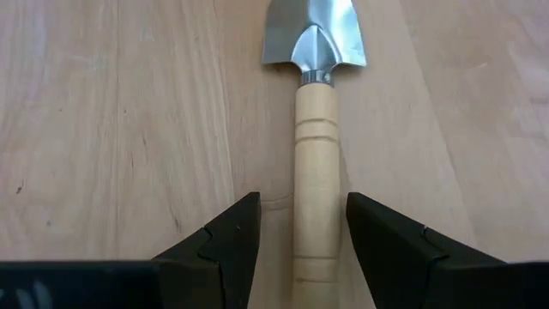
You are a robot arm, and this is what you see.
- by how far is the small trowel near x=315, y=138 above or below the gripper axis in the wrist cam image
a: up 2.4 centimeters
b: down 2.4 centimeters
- a
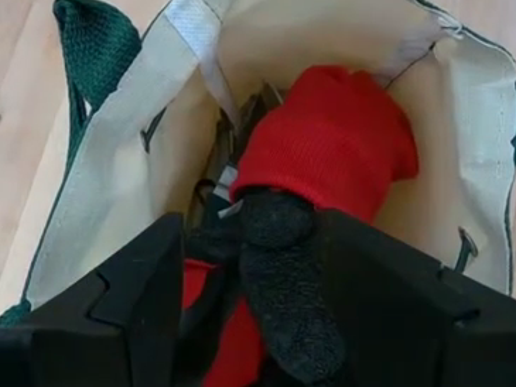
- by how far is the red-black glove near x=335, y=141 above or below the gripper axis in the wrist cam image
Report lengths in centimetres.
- Up 0.7 centimeters
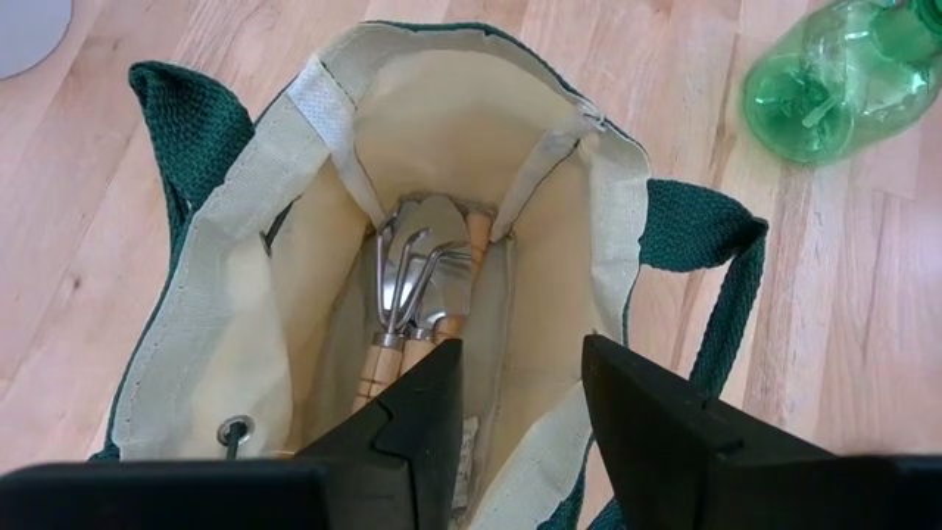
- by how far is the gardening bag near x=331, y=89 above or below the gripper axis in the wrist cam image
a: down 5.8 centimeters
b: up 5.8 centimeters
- b
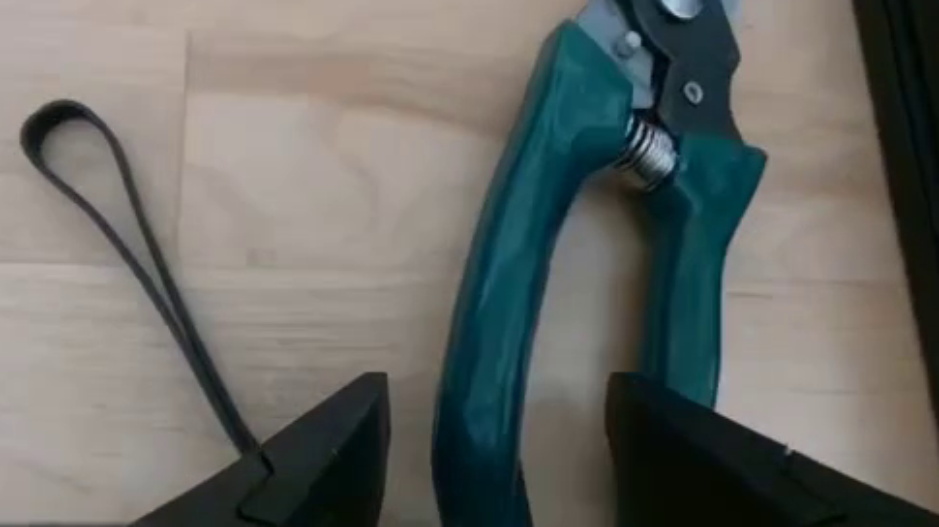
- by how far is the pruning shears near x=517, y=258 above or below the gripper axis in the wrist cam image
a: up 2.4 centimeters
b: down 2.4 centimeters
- a
